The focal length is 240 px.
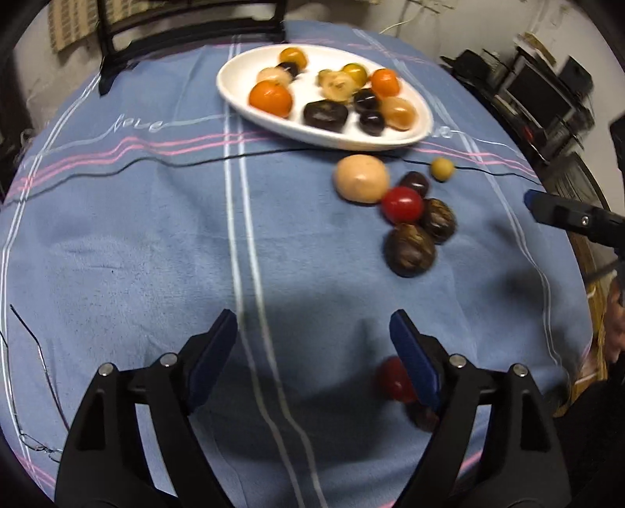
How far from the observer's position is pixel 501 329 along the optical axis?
0.528ft

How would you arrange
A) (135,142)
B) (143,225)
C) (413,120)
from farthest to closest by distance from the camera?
(413,120)
(135,142)
(143,225)

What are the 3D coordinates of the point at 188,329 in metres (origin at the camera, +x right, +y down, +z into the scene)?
(-0.076, 0.050, 0.128)

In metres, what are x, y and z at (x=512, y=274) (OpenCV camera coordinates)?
(0.214, 0.028, 0.189)

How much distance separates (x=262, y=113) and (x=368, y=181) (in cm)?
10.3

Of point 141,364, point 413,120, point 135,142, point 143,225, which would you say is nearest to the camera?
point 141,364

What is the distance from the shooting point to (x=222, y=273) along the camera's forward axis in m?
0.148

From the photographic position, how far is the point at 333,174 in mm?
203

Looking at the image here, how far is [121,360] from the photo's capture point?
0.348ft

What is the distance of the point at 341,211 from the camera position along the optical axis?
0.188 meters

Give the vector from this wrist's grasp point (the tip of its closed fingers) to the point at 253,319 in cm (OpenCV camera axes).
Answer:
(-3.5, 0.9, 0.8)

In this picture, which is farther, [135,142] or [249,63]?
[249,63]

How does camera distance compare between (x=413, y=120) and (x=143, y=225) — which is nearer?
(x=143, y=225)

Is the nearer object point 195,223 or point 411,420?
point 411,420

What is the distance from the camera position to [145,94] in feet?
0.719

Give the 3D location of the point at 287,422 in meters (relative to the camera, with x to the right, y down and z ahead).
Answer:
(-0.015, 0.102, 0.113)

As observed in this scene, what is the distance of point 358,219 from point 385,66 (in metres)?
0.360

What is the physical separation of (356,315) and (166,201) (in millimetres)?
163

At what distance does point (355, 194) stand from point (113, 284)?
196 mm

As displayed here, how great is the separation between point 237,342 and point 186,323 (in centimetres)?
3.5

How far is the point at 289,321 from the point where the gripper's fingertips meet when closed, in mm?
21

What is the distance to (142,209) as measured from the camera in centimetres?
15.3

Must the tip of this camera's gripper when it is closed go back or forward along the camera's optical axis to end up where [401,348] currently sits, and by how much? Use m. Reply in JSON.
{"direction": "back", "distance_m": 0.036}

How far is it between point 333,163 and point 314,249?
0.089 metres

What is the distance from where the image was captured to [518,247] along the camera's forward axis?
0.208 metres

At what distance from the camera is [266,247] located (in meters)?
0.163

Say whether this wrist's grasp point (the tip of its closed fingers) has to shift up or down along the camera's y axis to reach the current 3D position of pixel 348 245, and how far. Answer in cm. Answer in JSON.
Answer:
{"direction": "up", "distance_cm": 3.6}
